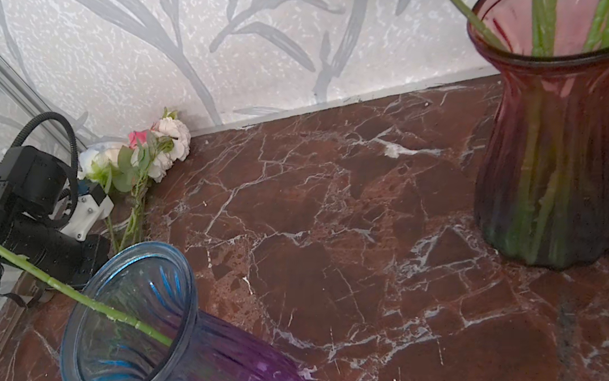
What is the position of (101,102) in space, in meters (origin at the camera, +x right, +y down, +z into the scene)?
(-0.426, -0.174, 0.730)

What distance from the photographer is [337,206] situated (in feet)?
1.658

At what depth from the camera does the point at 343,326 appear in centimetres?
41.2

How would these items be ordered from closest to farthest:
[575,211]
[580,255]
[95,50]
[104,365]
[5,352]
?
[104,365] → [575,211] → [580,255] → [5,352] → [95,50]

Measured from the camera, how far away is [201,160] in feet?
2.159

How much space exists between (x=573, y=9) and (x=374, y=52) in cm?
32.3

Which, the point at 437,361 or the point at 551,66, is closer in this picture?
the point at 551,66

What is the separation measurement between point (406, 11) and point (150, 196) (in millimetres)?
477

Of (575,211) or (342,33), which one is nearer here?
(575,211)

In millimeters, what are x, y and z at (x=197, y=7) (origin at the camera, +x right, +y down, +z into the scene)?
(-165, -262, 565)

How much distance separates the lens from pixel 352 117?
594 millimetres

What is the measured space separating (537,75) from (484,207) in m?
0.164

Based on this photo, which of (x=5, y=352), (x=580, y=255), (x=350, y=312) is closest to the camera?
(x=580, y=255)

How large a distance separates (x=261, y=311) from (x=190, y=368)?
23.1 cm

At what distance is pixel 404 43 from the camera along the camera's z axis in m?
0.582

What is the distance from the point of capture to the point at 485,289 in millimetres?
398

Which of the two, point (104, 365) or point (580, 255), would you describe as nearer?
point (104, 365)

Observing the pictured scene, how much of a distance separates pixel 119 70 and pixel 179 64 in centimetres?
12.7

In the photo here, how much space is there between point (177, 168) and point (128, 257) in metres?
0.442

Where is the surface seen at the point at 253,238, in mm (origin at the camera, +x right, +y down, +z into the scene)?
(-72, 62, 516)

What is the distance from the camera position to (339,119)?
0.602m

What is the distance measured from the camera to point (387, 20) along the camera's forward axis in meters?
0.560

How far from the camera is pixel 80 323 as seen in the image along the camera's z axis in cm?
23.2
